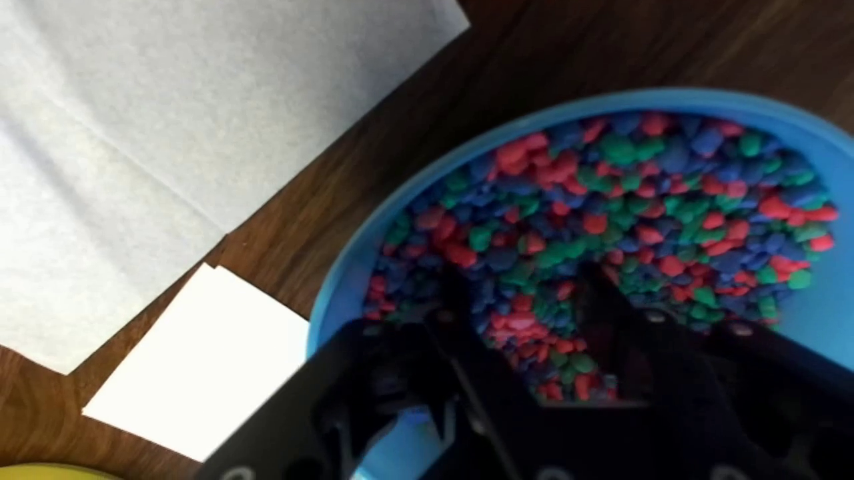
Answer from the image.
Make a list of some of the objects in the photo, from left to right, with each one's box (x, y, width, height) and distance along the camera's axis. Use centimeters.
- white paper sheet: [0, 0, 467, 373], 16.6 cm
- white paper sheet: [83, 264, 225, 197], 22.3 cm
- blue bowl: [308, 89, 546, 391], 15.9 cm
- colorful gravel: [364, 112, 474, 289], 14.4 cm

